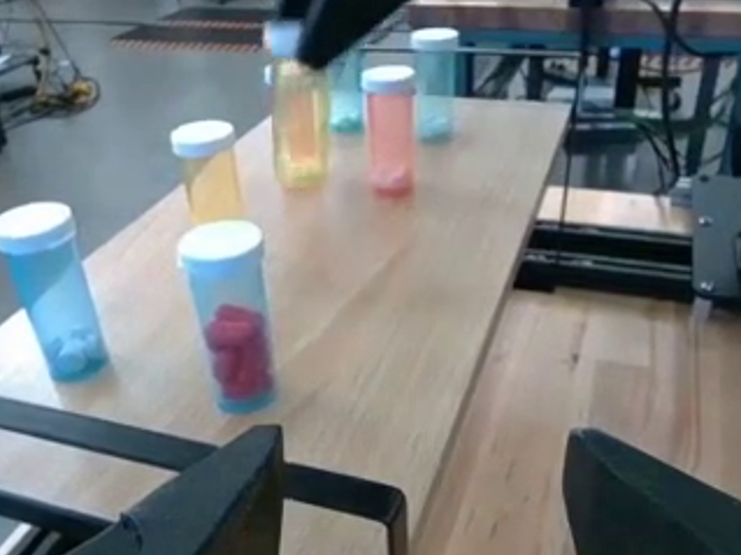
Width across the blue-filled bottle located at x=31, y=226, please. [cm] 2.2 centimetres wide.
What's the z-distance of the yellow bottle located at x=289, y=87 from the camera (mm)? 383 millimetres.
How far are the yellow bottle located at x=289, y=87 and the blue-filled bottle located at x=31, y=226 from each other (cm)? About 17.9 centimetres, straight-line.
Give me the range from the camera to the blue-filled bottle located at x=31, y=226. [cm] Maybe 24.6 centimetres.
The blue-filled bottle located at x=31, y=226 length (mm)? Around 65 millimetres long.
